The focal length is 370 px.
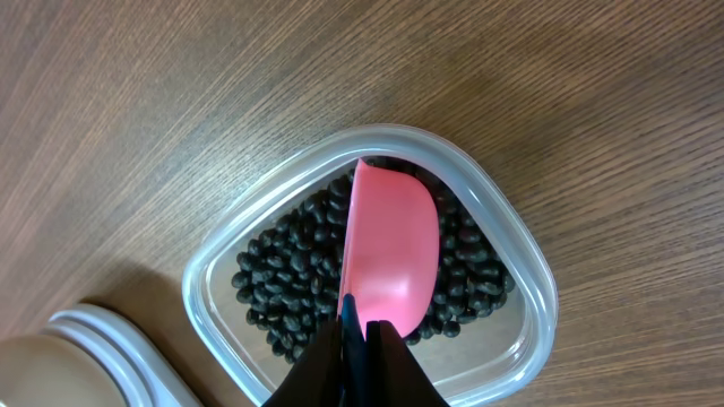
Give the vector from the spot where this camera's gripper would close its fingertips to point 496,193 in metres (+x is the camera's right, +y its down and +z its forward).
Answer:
(0.045, -0.038, 0.025)

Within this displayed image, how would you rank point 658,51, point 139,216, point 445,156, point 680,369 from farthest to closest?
point 139,216
point 680,369
point 658,51
point 445,156

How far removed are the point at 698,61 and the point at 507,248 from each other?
111 mm

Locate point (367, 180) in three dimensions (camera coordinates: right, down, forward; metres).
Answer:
(0.004, -0.009, 0.151)

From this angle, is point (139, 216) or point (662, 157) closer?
point (662, 157)

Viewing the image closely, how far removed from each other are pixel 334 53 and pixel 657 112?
0.483ft

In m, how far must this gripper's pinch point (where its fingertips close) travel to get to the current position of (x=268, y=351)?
0.13

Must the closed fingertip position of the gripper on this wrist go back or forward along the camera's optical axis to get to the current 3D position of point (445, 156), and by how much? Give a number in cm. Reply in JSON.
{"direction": "forward", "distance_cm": 2.2}

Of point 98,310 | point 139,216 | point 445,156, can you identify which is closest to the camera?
point 445,156

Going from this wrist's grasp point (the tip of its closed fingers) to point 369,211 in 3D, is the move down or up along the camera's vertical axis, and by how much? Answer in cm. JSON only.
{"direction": "up", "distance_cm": 3.1}

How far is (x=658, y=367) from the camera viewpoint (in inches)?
7.35

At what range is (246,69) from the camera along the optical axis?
20.9 cm

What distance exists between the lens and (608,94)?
15.4cm

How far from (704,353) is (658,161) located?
3.97 inches

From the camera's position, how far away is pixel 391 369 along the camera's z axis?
0.07m

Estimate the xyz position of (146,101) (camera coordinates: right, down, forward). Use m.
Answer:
(-0.141, -0.068, 0.242)

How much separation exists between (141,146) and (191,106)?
0.191 ft

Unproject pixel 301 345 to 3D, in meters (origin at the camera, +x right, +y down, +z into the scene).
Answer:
(-0.031, 0.078, 0.199)

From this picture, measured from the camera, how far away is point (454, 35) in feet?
0.55

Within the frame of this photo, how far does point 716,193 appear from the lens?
0.503 feet

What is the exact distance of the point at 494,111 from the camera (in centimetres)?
17.2

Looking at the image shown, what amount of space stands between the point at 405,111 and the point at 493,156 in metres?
0.05

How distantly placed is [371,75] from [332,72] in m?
0.02

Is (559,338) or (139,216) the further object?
(139,216)

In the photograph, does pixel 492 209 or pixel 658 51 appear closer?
pixel 492 209

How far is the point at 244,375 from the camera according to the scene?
191mm

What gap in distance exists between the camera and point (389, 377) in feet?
0.21
